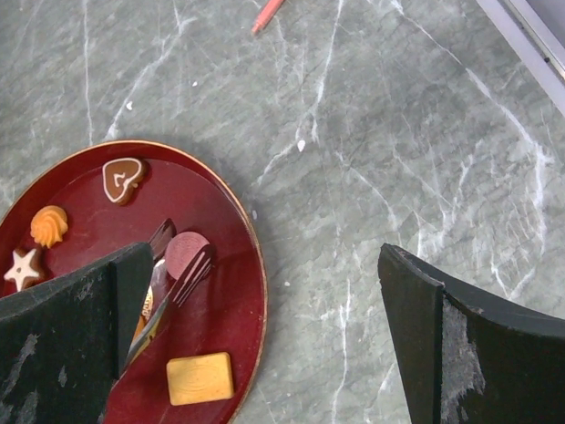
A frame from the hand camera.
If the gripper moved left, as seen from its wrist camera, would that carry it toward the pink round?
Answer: yes
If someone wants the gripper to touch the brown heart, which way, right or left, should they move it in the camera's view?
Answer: left
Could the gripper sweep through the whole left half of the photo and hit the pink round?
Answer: yes
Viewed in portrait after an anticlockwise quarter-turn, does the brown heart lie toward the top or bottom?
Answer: bottom
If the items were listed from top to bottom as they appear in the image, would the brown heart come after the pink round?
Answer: no
